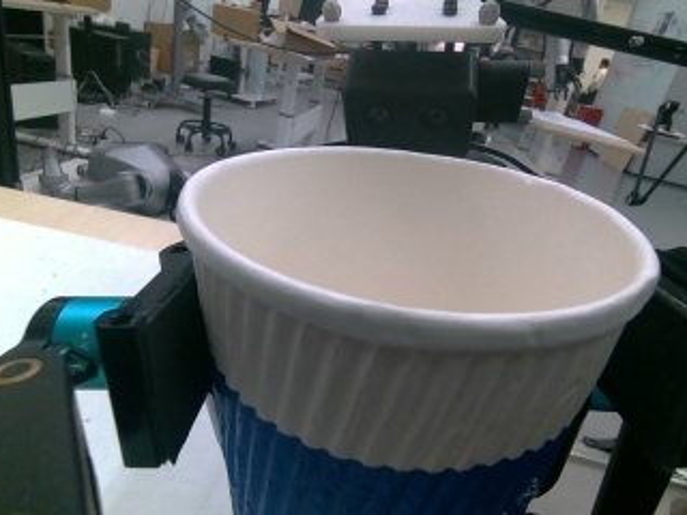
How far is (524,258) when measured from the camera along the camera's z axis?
9.5cm

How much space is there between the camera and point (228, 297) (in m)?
0.06

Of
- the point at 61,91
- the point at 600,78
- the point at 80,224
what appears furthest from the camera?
the point at 600,78

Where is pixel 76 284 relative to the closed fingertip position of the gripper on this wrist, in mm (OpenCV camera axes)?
(-249, 16, 304)

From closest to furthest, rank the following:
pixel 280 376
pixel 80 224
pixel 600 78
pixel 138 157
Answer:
pixel 280 376, pixel 80 224, pixel 138 157, pixel 600 78

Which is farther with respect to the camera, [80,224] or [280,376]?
[80,224]

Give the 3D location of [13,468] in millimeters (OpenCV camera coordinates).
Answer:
(-34, 22, 49)

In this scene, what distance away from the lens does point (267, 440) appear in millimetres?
68

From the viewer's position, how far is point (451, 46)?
133 millimetres

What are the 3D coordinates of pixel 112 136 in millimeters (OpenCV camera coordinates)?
(-1314, -692, 2677)

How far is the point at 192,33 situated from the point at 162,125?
869mm

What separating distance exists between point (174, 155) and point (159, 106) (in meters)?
1.14

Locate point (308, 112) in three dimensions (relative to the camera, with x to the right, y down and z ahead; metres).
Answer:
(-0.219, -0.906, 2.920)

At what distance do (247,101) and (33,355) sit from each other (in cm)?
391.2

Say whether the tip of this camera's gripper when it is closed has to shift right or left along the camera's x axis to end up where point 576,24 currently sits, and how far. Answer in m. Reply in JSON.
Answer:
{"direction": "right", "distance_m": 0.442}

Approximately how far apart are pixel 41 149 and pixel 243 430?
107.17 inches

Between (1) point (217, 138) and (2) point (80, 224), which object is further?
(1) point (217, 138)

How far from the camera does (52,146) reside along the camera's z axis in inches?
89.18

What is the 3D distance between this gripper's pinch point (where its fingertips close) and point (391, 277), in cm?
0.3

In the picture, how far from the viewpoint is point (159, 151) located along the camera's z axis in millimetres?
1978

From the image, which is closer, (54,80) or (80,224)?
(80,224)

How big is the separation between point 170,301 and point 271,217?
32 mm

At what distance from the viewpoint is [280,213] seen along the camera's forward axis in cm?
10.0

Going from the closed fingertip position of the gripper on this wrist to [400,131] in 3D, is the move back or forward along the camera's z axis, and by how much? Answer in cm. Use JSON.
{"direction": "forward", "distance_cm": 3.5}

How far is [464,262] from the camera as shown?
10.5 centimetres

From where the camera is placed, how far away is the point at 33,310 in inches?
14.74
